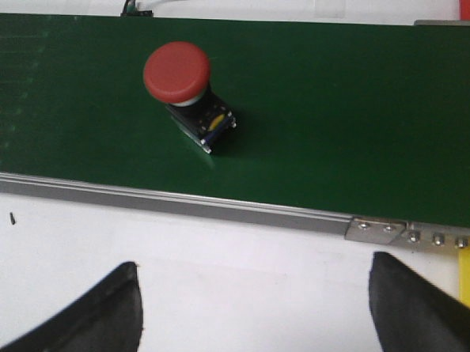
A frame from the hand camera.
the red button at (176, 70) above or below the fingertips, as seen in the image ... above
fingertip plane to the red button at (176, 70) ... 4.8 inches
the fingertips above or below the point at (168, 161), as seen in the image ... below
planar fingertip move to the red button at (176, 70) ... 1.7 inches left / 2.1 inches up
